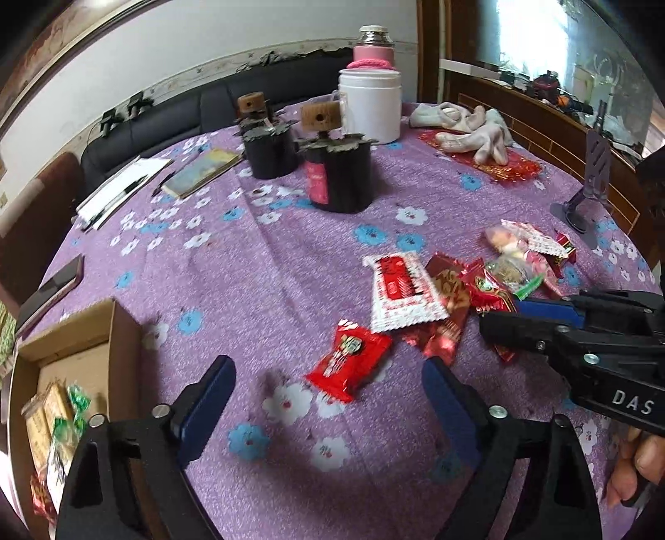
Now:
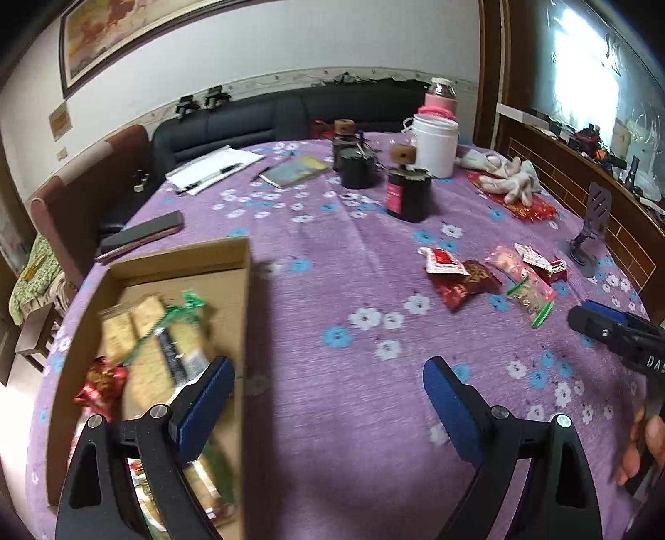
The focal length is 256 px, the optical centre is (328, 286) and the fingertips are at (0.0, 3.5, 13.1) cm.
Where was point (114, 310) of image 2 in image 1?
[32, 405]
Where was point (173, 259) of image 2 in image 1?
[55, 339]
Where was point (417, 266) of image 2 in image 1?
[363, 290]
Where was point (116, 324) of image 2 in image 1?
[35, 425]
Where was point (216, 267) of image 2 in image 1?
[97, 340]
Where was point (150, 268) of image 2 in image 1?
[45, 350]
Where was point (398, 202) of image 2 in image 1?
[324, 188]
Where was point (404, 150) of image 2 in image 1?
[319, 109]
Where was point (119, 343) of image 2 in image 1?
[41, 451]
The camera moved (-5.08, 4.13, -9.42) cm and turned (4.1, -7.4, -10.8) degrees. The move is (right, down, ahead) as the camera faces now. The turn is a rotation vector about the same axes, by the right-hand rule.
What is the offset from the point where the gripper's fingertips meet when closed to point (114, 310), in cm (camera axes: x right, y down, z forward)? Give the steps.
In image 1: (32, 405)
Lens distortion: too large to triangulate
Estimated depth ≈ 21.4 cm
Right of the camera ≈ -24.5 cm
Down from the camera ≈ 2.7 cm
Offset = (right, down, depth) - fingertips = (-24.5, 2.7, 21.4) - (0.0, 3.5, 13.1) = (-24.5, -0.8, 8.3) cm
Would the fingertips close on that exact spot? no
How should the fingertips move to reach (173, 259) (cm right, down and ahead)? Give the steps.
In image 1: (55, 339)
Lens distortion: too large to triangulate
Estimated depth ≈ 24.5 cm
Right of the camera ≈ -17.1 cm
Down from the camera ≈ -3.0 cm
Offset = (right, down, depth) - fingertips = (-17.1, -3.0, 24.5) - (0.0, 3.5, 13.1) = (-17.1, -6.5, 11.4) cm
Would the fingertips close on that exact spot? no
